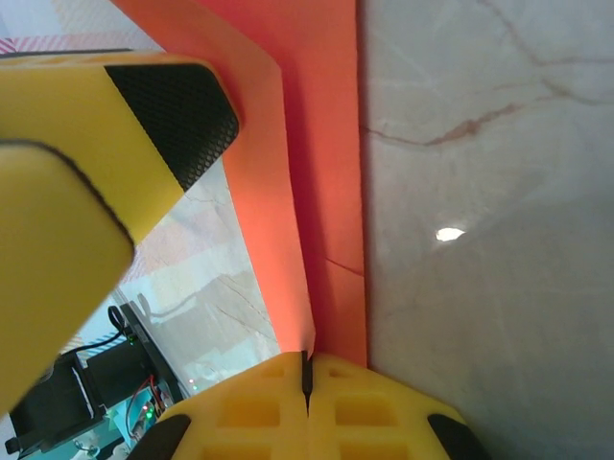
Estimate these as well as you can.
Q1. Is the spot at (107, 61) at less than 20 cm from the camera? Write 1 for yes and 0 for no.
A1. 1

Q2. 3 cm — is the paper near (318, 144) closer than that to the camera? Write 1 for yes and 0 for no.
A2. 0

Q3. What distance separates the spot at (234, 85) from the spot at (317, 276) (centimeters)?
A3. 4.3 cm

